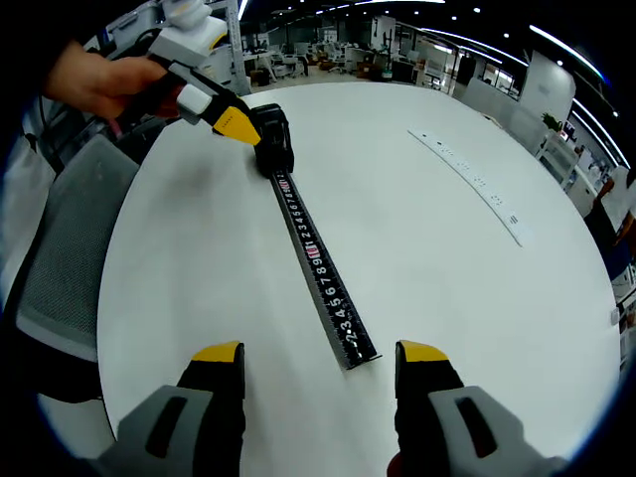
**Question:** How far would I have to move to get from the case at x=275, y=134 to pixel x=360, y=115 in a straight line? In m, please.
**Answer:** The straight-line distance between the case at x=275, y=134 and pixel x=360, y=115 is 0.264 m.

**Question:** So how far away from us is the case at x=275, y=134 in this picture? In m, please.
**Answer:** From the look of it, the case at x=275, y=134 is 0.219 m from the camera.

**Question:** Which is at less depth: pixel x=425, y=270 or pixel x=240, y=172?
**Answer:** Of the two, pixel x=425, y=270 and pixel x=240, y=172, the one nearest the camera is pixel x=425, y=270.

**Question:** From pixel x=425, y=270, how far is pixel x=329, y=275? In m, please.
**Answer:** A string stretched from pixel x=425, y=270 to pixel x=329, y=275 would measure 0.096 m.

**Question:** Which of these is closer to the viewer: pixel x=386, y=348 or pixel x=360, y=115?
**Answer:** Of pixel x=386, y=348 and pixel x=360, y=115, the shallower in depth is pixel x=386, y=348.

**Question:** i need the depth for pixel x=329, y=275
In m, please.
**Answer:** In this image, the depth of pixel x=329, y=275 is roughly 0.172 m.

